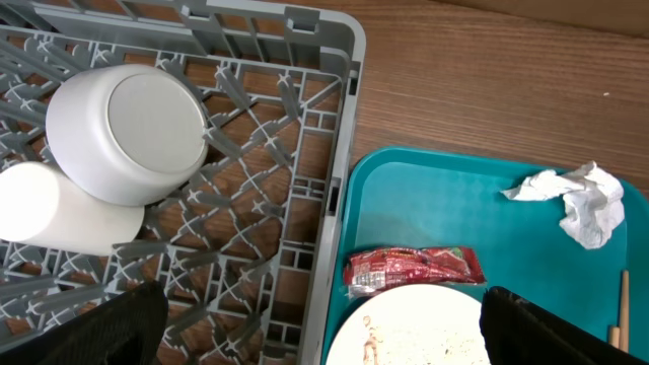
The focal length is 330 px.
- What is the depth value of the spot at (37, 70)?
- Roughly 13.5in
- Relative to the camera, is the spot at (210, 100) farther off than the spot at (68, 200)?
- Yes
- How far off is the spot at (210, 100) from the spot at (440, 137)?
- Roughly 10.0in
- Check whether the distance from the camera to the spot at (440, 137) is below 10in.
- No
- Say which is more distant from the camera: the spot at (488, 23) or the spot at (350, 276).
- The spot at (488, 23)
- please estimate depth for the spot at (56, 35)
- Roughly 14.2in
